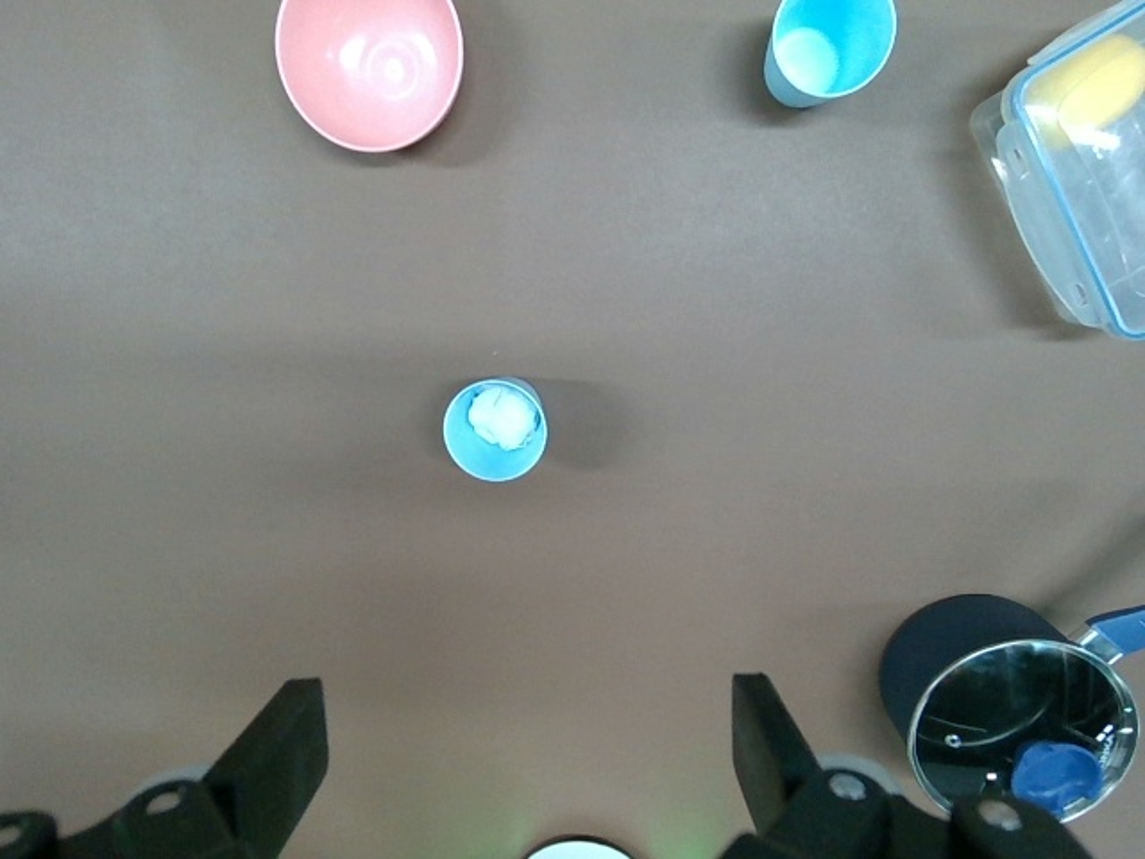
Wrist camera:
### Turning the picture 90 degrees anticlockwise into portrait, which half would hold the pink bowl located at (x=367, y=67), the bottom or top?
bottom

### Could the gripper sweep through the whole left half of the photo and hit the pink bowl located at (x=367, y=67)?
yes

